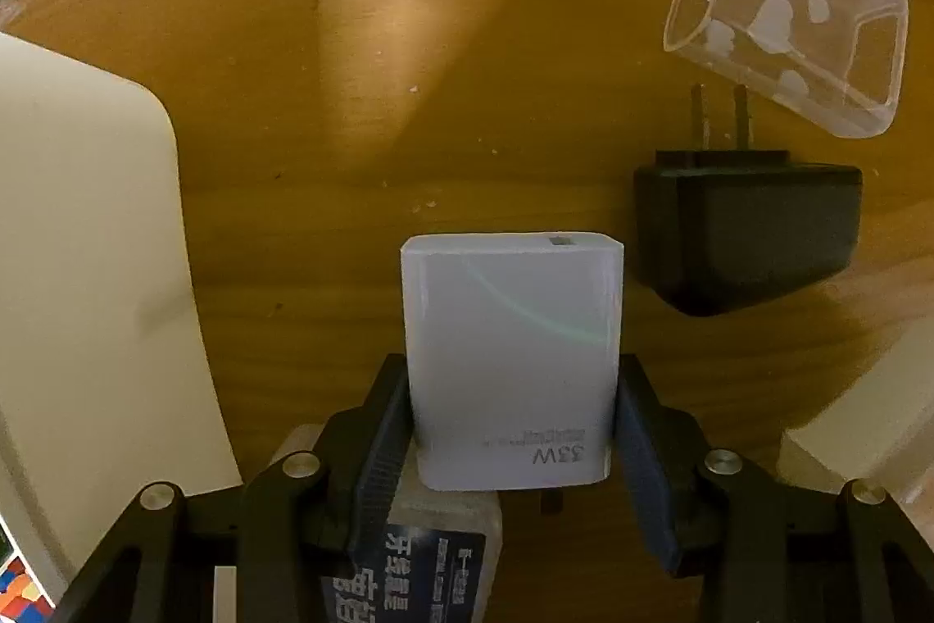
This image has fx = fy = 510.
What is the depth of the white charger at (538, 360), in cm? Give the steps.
Physical size ≈ 4.3 cm
Edge pixels: (408, 363), (617, 359)
Apparent size = √((617 − 408)² + (363 − 359)²) = 209 px
Depth = focal length × physical size ÷ apparent size = 510 × 4.3 ÷ 209 = 10.5 cm
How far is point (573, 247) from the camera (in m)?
0.097
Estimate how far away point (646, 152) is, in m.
0.122
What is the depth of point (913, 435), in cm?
8.1
